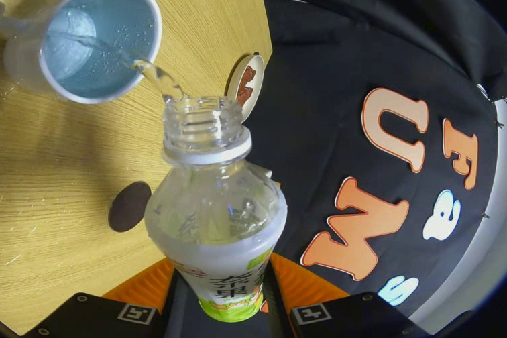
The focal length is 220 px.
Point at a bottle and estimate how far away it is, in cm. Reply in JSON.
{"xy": [216, 214], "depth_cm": 8.1}
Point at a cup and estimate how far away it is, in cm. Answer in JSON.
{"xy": [86, 43], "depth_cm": 13.6}
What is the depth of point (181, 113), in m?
0.07
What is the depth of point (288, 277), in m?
0.10
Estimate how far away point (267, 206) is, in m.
0.09
